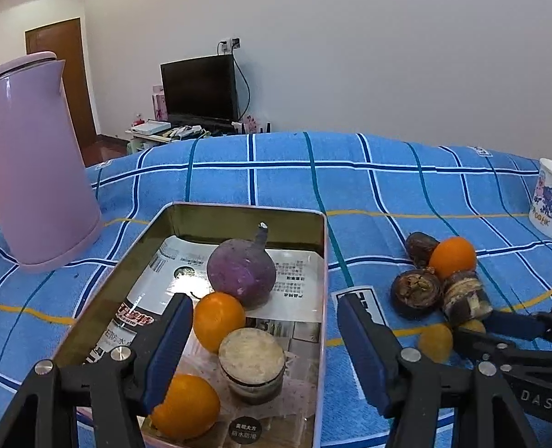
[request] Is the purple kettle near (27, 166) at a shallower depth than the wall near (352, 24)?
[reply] Yes.
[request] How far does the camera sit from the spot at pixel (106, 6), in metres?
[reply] About 2.159 m from the camera.
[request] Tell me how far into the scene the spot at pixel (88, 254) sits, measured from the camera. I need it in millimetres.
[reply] Somewhere near 263 mm.
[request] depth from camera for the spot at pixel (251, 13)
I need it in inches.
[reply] Maybe 53.7 in.
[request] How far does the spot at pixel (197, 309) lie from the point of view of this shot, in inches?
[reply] The spot at pixel (197, 309) sits about 6.8 in away.
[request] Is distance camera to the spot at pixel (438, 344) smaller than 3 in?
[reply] No.
